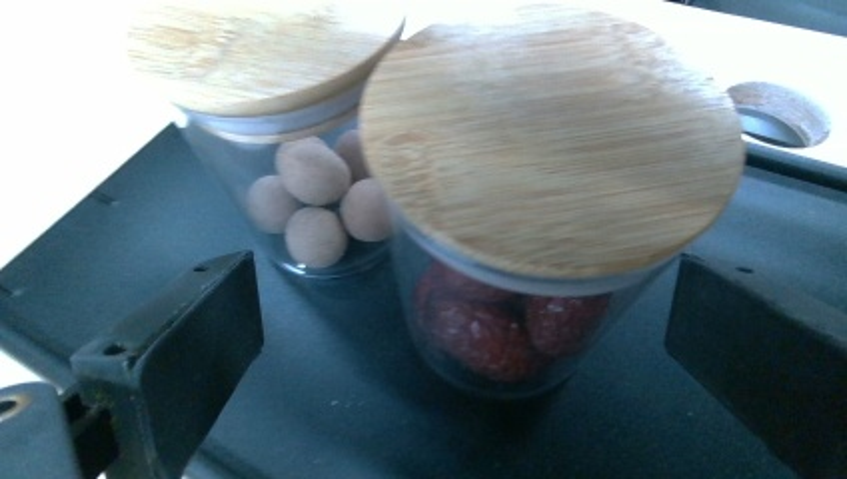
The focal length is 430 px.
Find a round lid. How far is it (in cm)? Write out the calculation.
Location: (554, 144)
Edge pixels: (363, 150), (740, 132)
Size in pixels = √((740 - 363)² + (150 - 132)²) = 377 px
Actual size ≈ 6.5 cm
Distance from the camera = focal length · actual size / size in pixels = 430 · 6.5 / 377 = 7.4 cm
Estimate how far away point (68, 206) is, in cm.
19.7
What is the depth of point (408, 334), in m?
0.15
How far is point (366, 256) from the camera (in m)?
0.15
